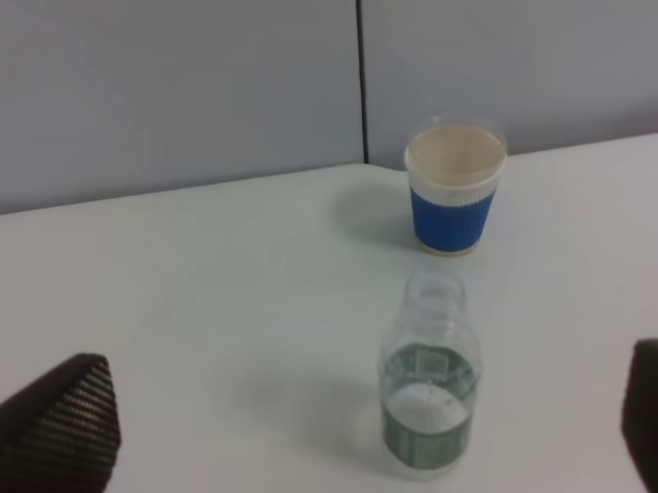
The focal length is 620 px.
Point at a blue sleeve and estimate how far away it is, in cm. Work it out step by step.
Position in the image: (450, 224)
Endpoints: (414, 220), (484, 223)
Size in the image = sqrt((484 - 414)^2 + (223 - 220)^2) = 70 px
Physical size: about 5.6 cm
Distance from the camera = focal length * physical size / size in the image = 620 * 5.6 / 70 = 49.6 cm
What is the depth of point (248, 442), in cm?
42.3
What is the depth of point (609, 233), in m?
0.544
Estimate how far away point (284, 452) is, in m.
0.417
